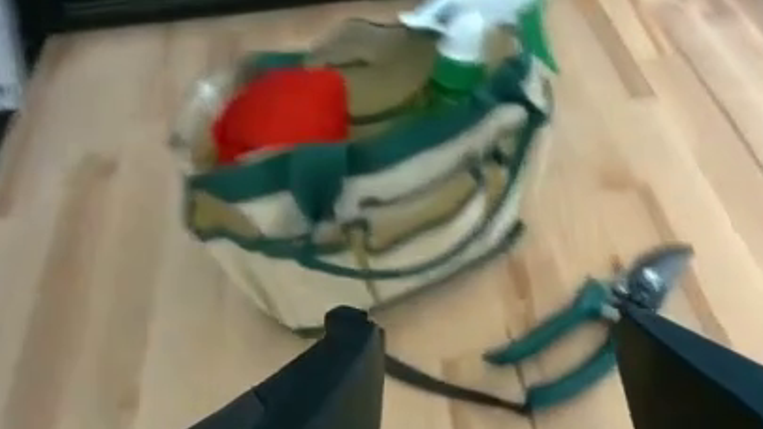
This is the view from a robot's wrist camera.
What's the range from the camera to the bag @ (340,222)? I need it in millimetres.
278 millimetres.

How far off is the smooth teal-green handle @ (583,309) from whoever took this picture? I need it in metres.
0.373 metres.

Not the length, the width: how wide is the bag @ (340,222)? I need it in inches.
7.3 inches.

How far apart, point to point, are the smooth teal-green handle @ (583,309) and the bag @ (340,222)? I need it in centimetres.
16.8 centimetres.

